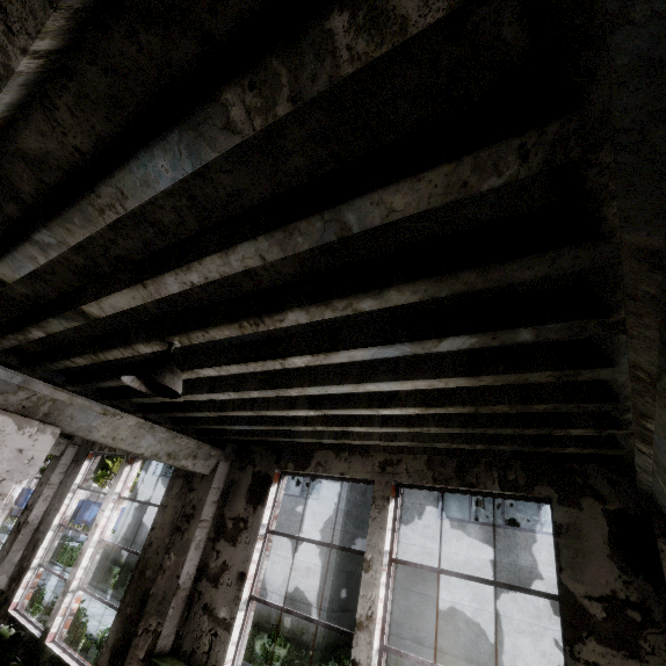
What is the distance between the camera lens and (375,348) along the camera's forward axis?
2364mm

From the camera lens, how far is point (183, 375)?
144 inches

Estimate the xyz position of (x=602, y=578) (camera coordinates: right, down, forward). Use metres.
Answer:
(2.27, 2.05, 3.13)

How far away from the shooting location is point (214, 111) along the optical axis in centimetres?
117

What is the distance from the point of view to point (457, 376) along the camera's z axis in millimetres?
2488

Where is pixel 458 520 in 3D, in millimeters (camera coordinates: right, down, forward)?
(4424, 6526, 13106)

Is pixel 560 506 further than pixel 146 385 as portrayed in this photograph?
Yes

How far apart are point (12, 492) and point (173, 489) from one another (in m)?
7.69

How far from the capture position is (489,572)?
1185 centimetres

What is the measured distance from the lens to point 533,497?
379cm

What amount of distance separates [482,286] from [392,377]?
1282 millimetres

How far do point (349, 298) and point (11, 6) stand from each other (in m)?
1.52

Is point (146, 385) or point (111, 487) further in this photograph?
point (111, 487)

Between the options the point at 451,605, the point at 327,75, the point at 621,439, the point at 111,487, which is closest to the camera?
the point at 327,75

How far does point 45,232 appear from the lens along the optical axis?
1973 mm

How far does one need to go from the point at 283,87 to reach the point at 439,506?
15.0 m

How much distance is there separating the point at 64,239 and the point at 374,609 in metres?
4.39

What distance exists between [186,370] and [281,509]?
1602cm

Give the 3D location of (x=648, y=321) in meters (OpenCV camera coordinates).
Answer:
(1.08, -0.04, 1.24)

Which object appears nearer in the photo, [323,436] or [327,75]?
[327,75]

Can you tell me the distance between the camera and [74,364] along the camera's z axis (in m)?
4.10

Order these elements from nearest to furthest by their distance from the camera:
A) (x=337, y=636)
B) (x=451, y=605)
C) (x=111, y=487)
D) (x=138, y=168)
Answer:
(x=138, y=168)
(x=111, y=487)
(x=451, y=605)
(x=337, y=636)

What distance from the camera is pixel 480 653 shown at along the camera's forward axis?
11035mm
